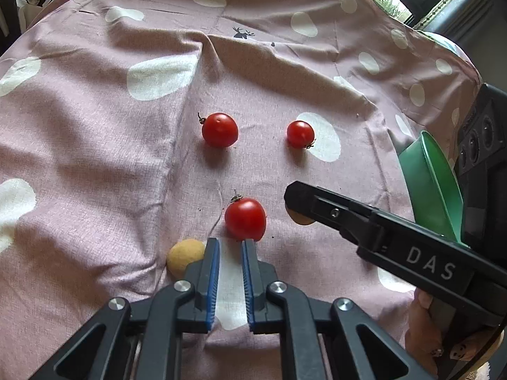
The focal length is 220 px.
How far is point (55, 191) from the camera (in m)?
0.116
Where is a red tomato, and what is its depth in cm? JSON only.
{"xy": [219, 130], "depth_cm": 16.1}
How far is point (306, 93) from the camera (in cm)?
24.3
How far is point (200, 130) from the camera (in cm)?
17.8
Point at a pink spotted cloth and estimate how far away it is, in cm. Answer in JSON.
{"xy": [83, 164], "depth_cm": 11.9}
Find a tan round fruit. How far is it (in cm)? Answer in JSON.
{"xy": [188, 250], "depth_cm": 12.0}
